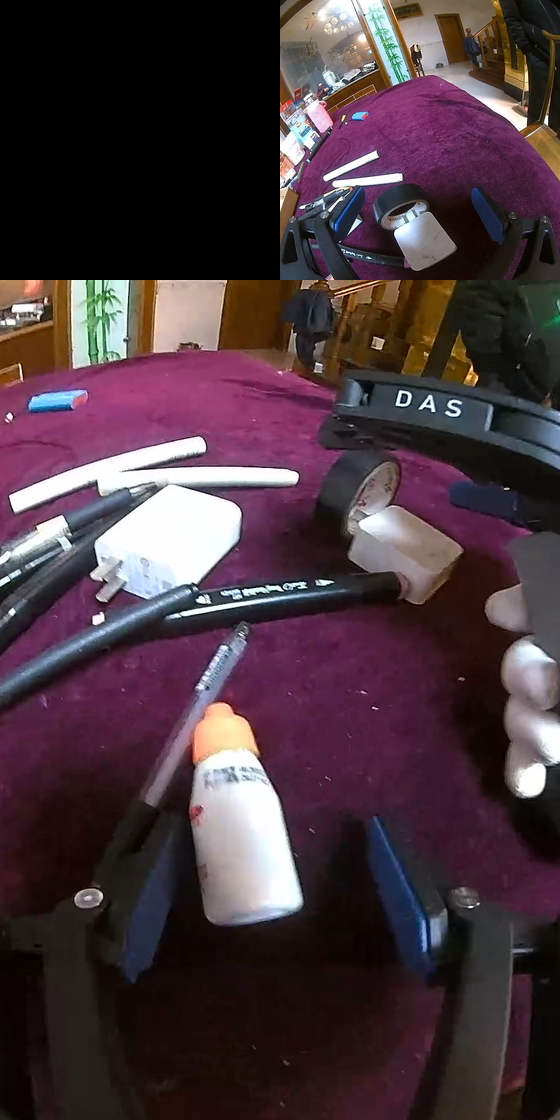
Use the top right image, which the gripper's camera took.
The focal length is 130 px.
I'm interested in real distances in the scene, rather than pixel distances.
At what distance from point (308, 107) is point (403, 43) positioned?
96.1 centimetres

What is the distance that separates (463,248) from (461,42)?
5322 millimetres

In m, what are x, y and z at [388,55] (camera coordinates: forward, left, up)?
(1.069, 0.304, 0.825)

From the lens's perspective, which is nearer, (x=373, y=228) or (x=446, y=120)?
(x=373, y=228)

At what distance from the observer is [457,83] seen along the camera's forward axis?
8.277 feet

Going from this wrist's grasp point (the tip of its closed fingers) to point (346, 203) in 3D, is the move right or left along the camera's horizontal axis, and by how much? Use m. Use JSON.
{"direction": "left", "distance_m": 0.052}

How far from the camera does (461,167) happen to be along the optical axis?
17.4cm

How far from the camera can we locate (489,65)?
2.357 metres

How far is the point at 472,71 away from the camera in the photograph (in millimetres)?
2772

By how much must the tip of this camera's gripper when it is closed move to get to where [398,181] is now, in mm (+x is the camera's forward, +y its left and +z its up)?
(54, 30, -14)

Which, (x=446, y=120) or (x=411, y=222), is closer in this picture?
(x=411, y=222)

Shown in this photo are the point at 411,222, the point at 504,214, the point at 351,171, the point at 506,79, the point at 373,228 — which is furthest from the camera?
the point at 506,79

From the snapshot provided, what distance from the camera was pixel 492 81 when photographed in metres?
2.109

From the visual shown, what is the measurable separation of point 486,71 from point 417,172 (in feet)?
9.691

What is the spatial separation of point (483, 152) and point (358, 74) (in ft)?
4.016

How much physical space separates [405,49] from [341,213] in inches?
49.74

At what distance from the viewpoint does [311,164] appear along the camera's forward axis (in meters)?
0.305

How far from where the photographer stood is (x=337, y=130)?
42.6 centimetres

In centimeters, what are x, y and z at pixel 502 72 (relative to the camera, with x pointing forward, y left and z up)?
(194.6, -158.0, 132.8)

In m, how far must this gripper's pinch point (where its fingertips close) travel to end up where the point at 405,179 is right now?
0.065

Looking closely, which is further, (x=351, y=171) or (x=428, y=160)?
(x=351, y=171)

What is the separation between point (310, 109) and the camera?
0.391 m

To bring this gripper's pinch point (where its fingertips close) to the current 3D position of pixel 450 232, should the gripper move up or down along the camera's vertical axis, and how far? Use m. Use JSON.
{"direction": "down", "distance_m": 0.053}

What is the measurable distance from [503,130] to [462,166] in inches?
3.97

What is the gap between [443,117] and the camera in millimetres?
280

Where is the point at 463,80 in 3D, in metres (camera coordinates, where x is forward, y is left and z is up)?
(2.559, -0.946, 1.296)

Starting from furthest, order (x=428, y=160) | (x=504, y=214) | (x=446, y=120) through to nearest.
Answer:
(x=446, y=120)
(x=428, y=160)
(x=504, y=214)
